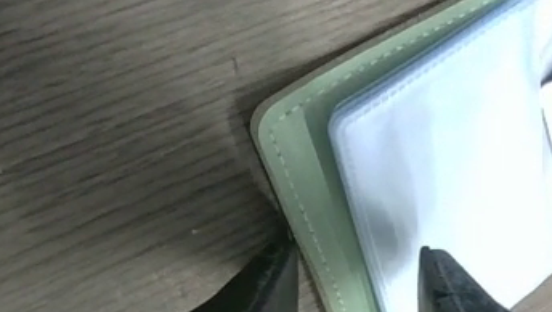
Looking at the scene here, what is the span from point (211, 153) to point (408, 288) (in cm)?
6.4

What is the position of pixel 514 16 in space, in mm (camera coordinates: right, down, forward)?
(49, -29, 139)

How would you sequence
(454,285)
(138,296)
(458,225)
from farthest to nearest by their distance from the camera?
(458,225)
(138,296)
(454,285)

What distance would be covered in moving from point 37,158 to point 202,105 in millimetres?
28

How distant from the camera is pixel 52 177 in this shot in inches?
4.68

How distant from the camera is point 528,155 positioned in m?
0.161

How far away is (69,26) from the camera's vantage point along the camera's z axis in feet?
0.351

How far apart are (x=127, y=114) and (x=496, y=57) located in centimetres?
7.5

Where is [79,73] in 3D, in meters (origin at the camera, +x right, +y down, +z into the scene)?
(-0.030, -0.013, 0.111)

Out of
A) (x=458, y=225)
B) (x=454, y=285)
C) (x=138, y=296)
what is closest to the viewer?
(x=454, y=285)

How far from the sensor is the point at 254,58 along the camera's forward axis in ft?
0.404

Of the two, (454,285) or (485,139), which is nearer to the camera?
(454,285)

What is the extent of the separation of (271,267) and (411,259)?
4.5 centimetres

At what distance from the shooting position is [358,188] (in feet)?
0.459

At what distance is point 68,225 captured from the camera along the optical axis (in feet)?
0.409

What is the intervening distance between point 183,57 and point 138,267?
0.143 ft

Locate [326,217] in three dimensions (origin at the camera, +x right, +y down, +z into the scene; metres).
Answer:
(0.011, 0.013, 0.144)

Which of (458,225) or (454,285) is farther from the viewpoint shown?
(458,225)

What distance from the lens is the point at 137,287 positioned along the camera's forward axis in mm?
138

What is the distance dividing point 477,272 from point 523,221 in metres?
0.018

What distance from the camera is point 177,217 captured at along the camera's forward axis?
134 mm

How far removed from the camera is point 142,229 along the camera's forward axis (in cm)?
13.2
